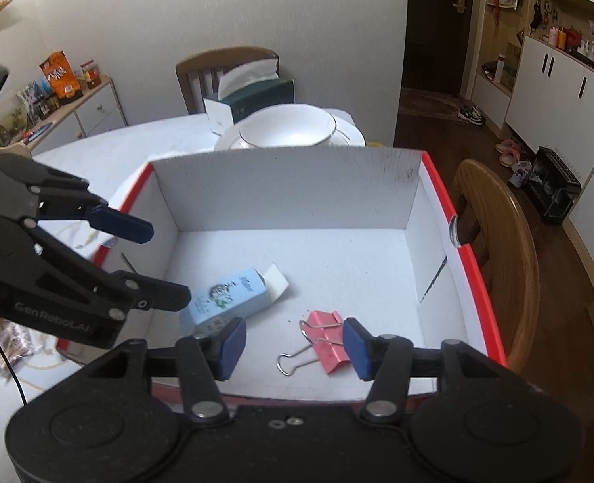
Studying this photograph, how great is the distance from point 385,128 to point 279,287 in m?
1.222

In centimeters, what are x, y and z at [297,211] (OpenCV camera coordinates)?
(0.1, -3.2, 32.2)

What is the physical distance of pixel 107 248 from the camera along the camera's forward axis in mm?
203

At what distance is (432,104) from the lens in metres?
2.309

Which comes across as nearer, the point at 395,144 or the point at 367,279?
the point at 367,279

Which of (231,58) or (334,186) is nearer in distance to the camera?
(334,186)

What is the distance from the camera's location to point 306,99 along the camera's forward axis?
3.867 ft

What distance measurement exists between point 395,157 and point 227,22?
1.084m

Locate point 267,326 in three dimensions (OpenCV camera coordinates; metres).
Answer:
(-0.027, 0.078, 0.264)

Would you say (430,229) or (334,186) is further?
(334,186)

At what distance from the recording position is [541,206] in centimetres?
136.3

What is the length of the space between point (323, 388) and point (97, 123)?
1.348 metres

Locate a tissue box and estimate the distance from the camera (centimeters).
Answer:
[254,95], 45.8 centimeters

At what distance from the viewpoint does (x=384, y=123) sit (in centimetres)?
124.7

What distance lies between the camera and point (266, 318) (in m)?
0.270

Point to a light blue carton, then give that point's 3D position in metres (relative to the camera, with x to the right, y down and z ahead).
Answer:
(227, 299), at (-0.061, 0.050, 0.248)

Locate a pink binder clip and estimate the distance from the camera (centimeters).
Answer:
(328, 341), 22.7 centimeters

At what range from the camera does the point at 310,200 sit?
0.308 metres

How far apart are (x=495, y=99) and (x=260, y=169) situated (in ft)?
8.784

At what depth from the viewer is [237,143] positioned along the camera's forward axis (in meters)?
0.409
